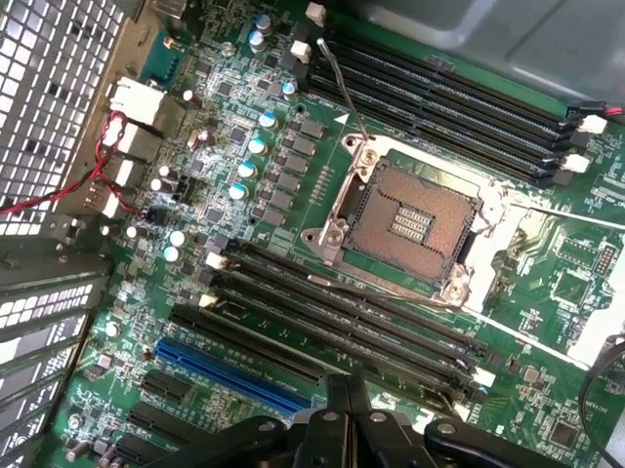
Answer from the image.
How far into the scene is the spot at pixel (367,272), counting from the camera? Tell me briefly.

Roughly 20.9 cm.

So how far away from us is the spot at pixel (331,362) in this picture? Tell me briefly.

Depth: 20.5 cm.

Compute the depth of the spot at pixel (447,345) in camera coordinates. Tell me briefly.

Somewhere near 20.6 cm.

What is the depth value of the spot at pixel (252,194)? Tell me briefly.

Close to 21.3 cm.

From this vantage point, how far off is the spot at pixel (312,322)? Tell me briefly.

Depth: 21.0 cm.

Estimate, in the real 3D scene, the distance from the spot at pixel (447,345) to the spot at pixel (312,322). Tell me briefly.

Estimated: 7.4 cm.

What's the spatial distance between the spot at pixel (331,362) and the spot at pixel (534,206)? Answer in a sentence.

The distance is about 12.9 cm.

